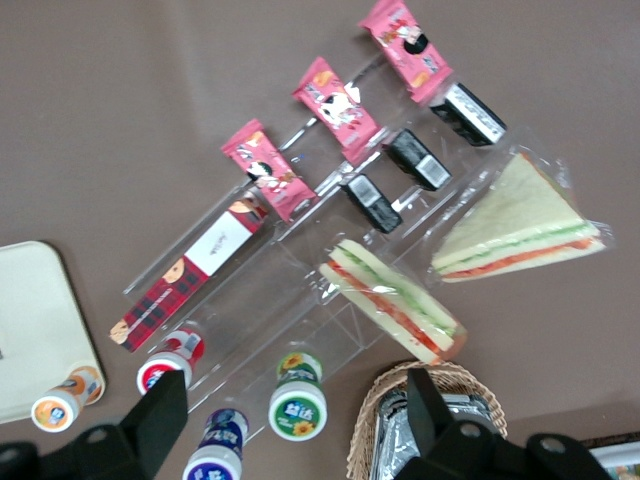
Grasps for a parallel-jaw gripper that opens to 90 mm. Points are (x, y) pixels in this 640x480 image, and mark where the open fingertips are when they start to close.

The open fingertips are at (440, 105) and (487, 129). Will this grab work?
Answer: No

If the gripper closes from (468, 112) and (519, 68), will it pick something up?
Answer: No

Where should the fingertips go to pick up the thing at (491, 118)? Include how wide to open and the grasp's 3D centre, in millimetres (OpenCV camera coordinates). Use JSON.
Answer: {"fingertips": [[444, 137], [483, 96]], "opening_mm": 60, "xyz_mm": [155, -137, 427]}

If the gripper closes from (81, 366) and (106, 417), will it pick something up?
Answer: No

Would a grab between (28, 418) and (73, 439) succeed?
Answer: No

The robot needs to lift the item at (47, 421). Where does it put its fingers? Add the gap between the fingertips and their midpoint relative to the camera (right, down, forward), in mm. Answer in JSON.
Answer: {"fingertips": [[44, 383], [87, 417]], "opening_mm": 76, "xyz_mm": [-367, 228, 543]}

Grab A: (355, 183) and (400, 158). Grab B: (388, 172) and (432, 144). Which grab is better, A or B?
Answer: B

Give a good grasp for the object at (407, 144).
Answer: [[395, 178], [429, 144]]

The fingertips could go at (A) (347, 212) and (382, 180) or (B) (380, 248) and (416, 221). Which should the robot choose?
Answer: A

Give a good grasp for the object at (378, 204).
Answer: [[351, 216], [385, 185]]

